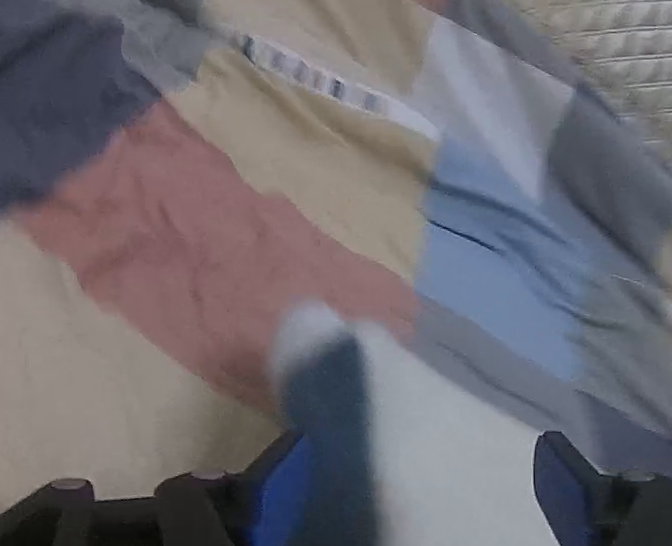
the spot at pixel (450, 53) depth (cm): 64
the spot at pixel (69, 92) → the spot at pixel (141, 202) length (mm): 83
